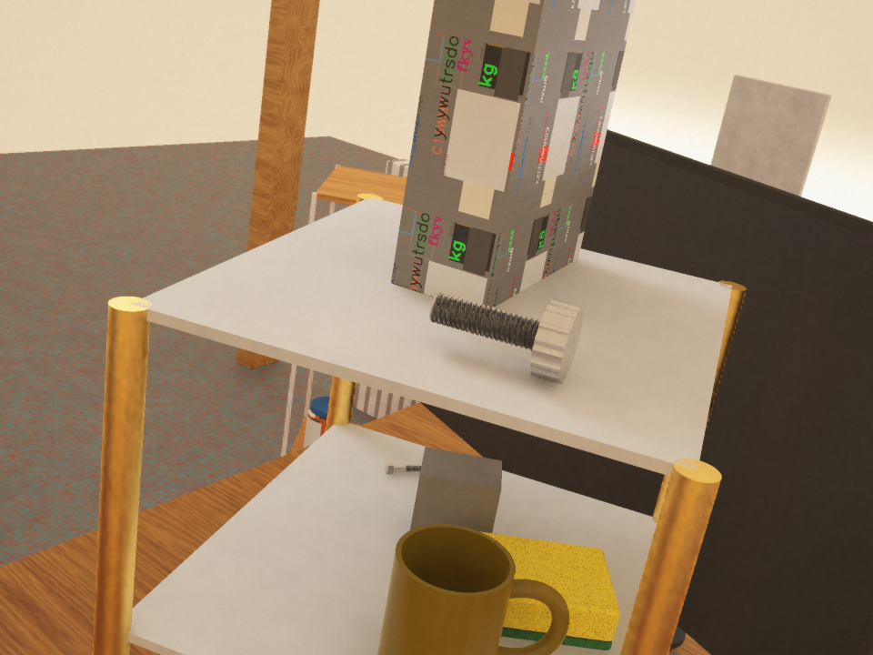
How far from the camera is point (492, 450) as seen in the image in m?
1.058

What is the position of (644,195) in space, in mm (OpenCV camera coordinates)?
(180, -114, 846)

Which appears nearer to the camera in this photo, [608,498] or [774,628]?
[774,628]

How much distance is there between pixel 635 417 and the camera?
0.451m

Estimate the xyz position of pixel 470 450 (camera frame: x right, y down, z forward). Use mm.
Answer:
(43, 157, 1245)

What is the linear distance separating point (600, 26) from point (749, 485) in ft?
1.270

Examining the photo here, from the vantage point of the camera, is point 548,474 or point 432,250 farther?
point 548,474

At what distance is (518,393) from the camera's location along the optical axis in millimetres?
454

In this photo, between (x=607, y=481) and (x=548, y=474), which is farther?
(x=548, y=474)

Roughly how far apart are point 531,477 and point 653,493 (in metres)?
0.172

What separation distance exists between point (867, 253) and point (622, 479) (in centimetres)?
31.5

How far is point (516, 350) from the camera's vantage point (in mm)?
505

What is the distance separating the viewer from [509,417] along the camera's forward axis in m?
0.431

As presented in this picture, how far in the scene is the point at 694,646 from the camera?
0.944m

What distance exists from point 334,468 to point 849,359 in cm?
38.4

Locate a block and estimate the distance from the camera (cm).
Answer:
[457,490], 65.2 cm

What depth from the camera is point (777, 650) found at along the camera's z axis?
757mm

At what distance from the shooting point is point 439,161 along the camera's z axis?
53.8 cm
